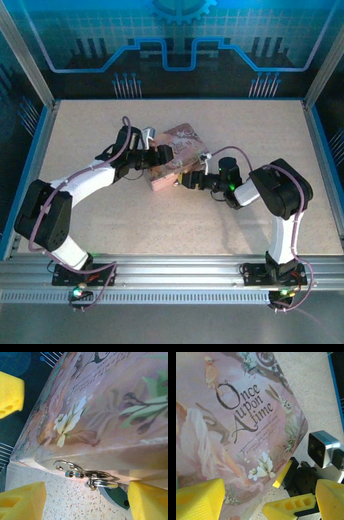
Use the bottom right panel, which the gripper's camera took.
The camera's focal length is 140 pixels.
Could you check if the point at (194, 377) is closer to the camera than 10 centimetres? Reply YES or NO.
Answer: NO.
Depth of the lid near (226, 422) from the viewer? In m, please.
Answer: 0.135 metres from the camera.
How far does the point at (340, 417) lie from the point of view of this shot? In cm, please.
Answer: Around 58.3 centimetres.
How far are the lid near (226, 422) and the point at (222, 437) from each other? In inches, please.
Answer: Around 0.6 inches.
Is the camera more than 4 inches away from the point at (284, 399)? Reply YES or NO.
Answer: YES.
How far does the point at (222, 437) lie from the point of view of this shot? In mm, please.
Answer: That's 130 millimetres.
